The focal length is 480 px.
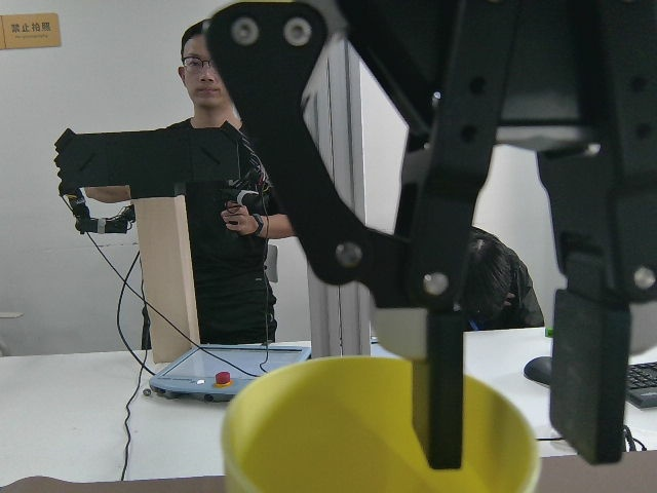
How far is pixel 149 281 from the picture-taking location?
1.124 meters

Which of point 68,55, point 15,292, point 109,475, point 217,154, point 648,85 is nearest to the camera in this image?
point 648,85

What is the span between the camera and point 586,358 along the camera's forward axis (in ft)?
0.429

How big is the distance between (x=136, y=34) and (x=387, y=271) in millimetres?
2535

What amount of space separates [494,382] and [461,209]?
93.5cm

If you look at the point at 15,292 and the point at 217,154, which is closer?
the point at 217,154

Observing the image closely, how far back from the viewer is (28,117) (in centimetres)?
229.8

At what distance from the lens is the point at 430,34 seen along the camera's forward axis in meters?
0.109

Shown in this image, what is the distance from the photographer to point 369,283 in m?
0.120

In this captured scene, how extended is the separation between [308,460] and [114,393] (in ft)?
3.302

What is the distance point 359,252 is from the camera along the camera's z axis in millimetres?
118

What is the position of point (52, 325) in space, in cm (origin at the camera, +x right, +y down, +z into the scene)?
(-141.6, 38.8, 244.4)

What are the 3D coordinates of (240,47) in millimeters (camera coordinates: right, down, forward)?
(-20, -46, 109)

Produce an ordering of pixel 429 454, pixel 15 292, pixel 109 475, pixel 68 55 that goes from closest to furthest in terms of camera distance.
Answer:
pixel 429 454
pixel 109 475
pixel 68 55
pixel 15 292

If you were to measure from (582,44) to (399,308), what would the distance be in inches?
3.06

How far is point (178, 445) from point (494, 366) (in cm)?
65.7

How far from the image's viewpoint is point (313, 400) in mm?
142

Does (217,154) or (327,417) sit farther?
(217,154)

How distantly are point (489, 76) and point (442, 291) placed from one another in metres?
0.051

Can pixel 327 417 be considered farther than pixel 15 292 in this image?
No

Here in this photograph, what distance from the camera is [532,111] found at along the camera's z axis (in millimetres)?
117

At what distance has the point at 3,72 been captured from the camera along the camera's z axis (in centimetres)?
225.2

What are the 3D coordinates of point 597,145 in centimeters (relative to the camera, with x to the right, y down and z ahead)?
(6.7, -2.6, 11.9)
